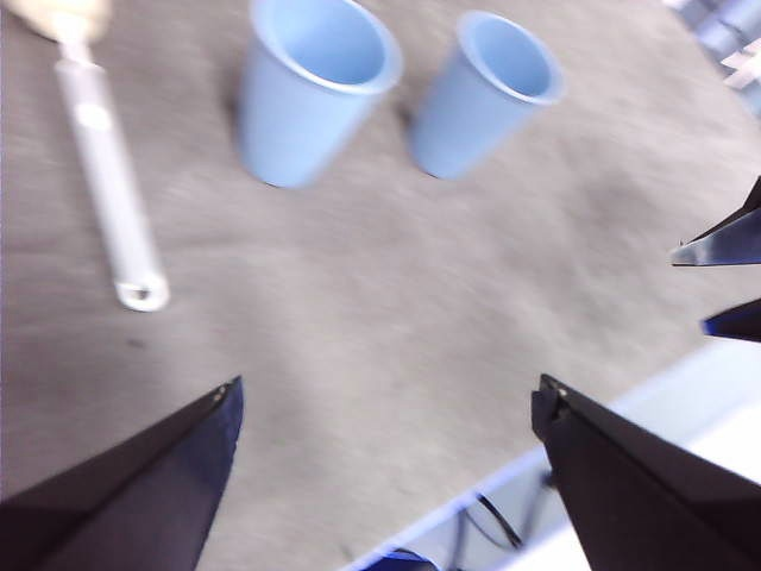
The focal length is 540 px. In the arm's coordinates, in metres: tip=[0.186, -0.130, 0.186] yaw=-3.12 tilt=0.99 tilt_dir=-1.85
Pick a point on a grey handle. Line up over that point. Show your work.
Grey handle: pixel (140, 284)
Where the gripper would land: (244, 518)
Error right in the image ~ -0.075 m
Error up in the image ~ 0.114 m
Image right, in the arm's axes = (cos(yaw), sin(yaw)) = (cos(-3.12), sin(-3.12)) = (-1.000, -0.022)
Image up, in the arm's axes = (-sin(yaw), cos(yaw)) = (0.022, -1.000)
Move = error right * image right + error up * image up = -0.075 * (-1.000, -0.022) + 0.114 * (0.022, -1.000) = (0.078, -0.112) m
Goal = tip + move = (0.186, -0.130) + (0.078, -0.112) = (0.264, -0.242) m
Length of the move = sqrt(0.078**2 + (-0.112)**2) = 0.136 m
Lined up before the move (within 0.02 m)? 0.136 >= 0.02, so no
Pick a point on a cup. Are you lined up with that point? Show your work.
Cup: pixel (445, 131)
Where the gripper would land: (244, 518)
Error right in the image ~ 0.105 m
Error up in the image ~ 0.274 m
Image right, in the arm's axes = (cos(yaw), sin(yaw)) = (cos(-3.12), sin(-3.12)) = (-1.000, -0.022)
Image up, in the arm's axes = (-sin(yaw), cos(yaw)) = (0.022, -1.000)
Move = error right * image right + error up * image up = 0.105 * (-1.000, -0.022) + 0.274 * (0.022, -1.000) = (-0.099, -0.276) m
Goal = tip + move = (0.186, -0.130) + (-0.099, -0.276) = (0.087, -0.406) m
Length of the move = sqrt((-0.099)**2 + (-0.276)**2) = 0.293 m
Lined up (within 0.02 m)? 0.293 >= 0.02, so no
